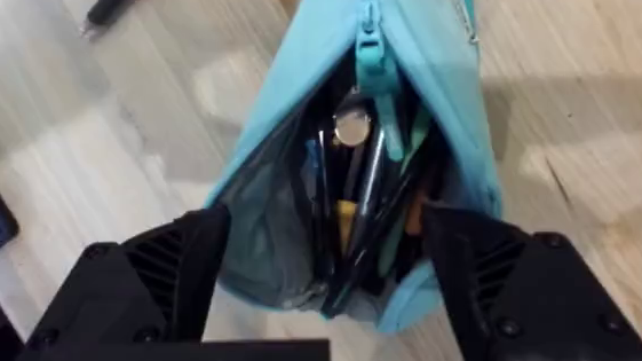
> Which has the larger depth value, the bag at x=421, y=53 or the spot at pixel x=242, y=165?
the spot at pixel x=242, y=165
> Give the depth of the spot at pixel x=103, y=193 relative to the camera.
32.7 centimetres
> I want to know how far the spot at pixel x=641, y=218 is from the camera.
24.0 centimetres
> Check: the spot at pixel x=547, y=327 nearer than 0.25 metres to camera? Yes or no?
yes
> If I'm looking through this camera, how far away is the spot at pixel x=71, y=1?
30.2 centimetres
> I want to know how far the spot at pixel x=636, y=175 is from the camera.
23.7 centimetres
